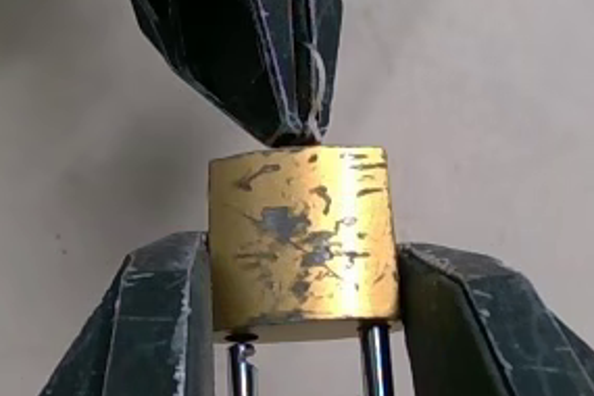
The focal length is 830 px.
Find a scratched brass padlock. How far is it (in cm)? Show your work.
Position in the image: (303, 255)
Endpoints: (232, 346), (386, 336)
Apparent span = sqrt((386 - 232)^2 + (346 - 336)^2) = 154 px
Real span: about 2.1 cm
Depth = focal length * real span / apparent span = 830 * 2.1 / 154 = 11.3 cm
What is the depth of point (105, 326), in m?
0.079
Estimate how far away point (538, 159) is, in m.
0.253
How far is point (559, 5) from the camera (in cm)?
30.4
